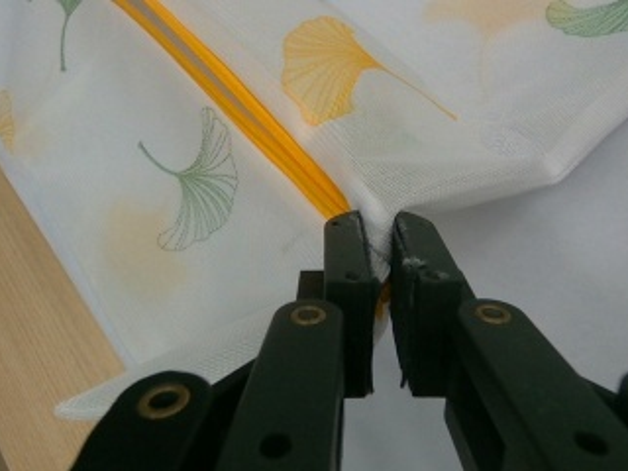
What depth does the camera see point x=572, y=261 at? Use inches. Depth: 5.1 in.
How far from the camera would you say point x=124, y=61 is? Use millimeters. Close to 208 mm.
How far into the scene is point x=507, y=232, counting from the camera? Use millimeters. That's 138 mm.
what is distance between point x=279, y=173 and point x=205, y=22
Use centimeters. It comes to 8.4 cm.
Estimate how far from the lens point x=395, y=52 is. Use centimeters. Its depth is about 17.1 cm.
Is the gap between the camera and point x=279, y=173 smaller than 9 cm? no
